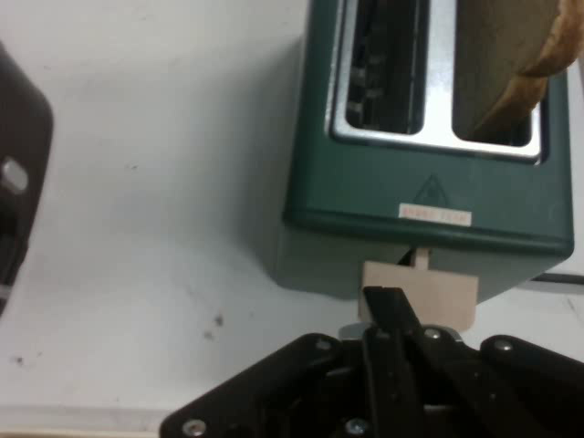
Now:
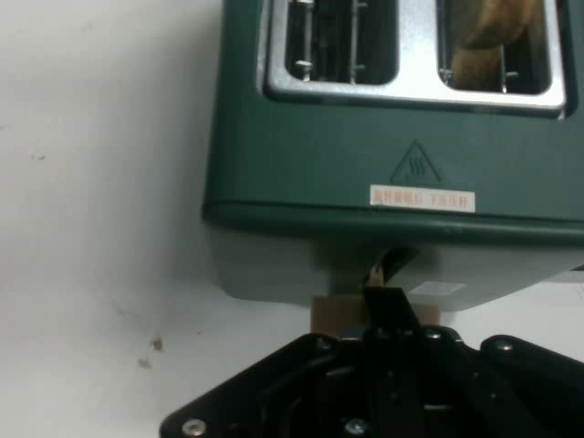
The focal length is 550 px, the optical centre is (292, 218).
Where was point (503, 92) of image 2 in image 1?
[496, 144]
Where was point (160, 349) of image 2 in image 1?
[221, 324]
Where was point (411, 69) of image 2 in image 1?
[432, 124]
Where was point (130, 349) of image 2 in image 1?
[198, 323]
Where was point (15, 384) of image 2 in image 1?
[107, 344]
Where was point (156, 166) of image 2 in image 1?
[223, 179]
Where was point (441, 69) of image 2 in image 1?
[453, 125]
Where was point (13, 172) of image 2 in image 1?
[111, 177]
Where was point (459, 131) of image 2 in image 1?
[463, 170]
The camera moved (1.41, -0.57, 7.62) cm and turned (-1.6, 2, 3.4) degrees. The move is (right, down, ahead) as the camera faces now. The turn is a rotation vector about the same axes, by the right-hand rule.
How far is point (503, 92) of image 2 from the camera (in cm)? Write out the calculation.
In image 1: (496, 144)
Lens distortion: small
With the camera's turn undone = (496, 144) rotated by (1.6, -2, -3.4) degrees = (470, 118)
Parallax in x = 470 − 503 = -33 px
Pixels from centre = 470 − 292 = 178 px
Depth = (focal length × move right − pixels from centre × move ahead) / parallax = (550 × 1.41 − 178 × 7.62) / (-33) = (775.5 − 1356.36) / (-33) = -580.86 / (-33) = 17.6 cm
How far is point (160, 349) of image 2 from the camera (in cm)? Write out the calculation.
In image 1: (221, 324)
Lens distortion: small
With the camera's turn undone = (221, 324) rotated by (1.6, -2, -3.4) degrees = (208, 313)
Parallax in x = 208 − 160 = 48 px
Pixels from centre = 208 − 292 = -84 px
Depth = (focal length × move right − pixels from centre × move ahead) / parallax = (550 × 1.41 − (-84) × 7.62) / 48 = (775.5 − (-640.08)) / 48 = 1415.58 / 48 = 29.5 cm
